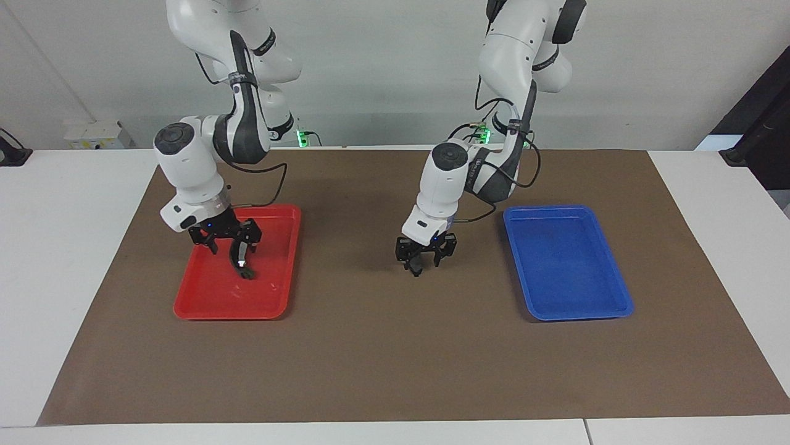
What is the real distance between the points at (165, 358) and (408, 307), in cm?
56.0
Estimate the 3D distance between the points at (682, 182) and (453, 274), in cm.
82.4
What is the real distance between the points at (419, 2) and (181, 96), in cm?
115.8
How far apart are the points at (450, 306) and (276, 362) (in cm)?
42.3
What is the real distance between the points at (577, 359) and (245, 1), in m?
1.159
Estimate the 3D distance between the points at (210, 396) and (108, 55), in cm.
156.0
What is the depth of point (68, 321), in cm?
88.8
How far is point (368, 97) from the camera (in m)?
1.834
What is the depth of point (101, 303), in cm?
91.6
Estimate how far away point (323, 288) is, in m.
0.952
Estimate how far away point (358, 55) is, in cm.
164.5
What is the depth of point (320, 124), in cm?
194.4
